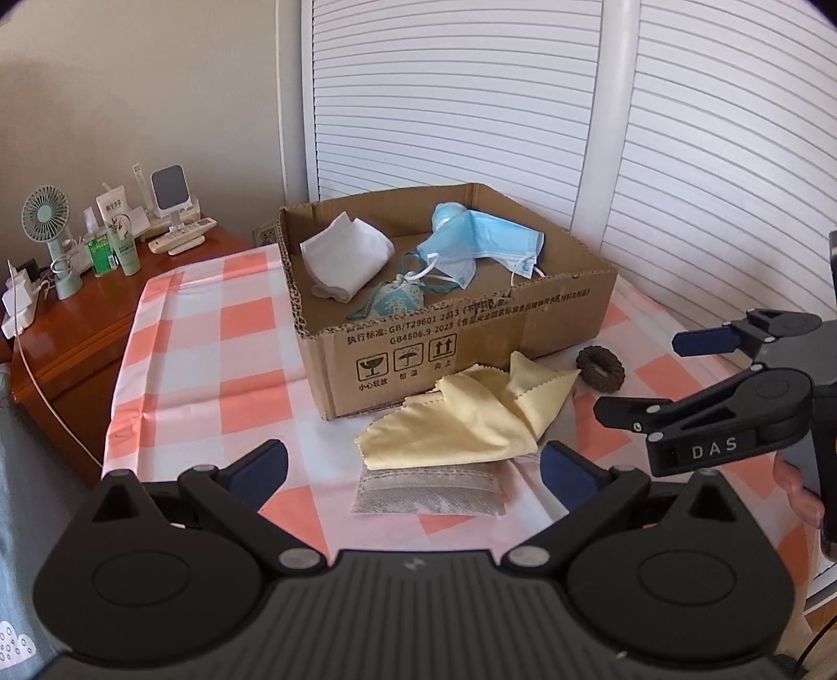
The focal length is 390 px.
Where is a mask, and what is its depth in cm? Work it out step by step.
Location: (463, 237)
Opposite edges: (430, 236), (535, 270)
Apparent span = √((535 - 430)² + (270 - 236)²) = 110 px
Real span ≈ 10.8 cm
Distance = focal length · real span / apparent span = 390 · 10.8 / 110 = 38.3 cm
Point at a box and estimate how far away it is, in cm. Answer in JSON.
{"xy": [359, 364], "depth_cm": 24.0}
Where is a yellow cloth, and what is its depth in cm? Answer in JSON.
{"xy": [484, 414], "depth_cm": 23.9}
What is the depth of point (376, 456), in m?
0.23
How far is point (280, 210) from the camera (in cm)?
38.6
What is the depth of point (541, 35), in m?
0.41
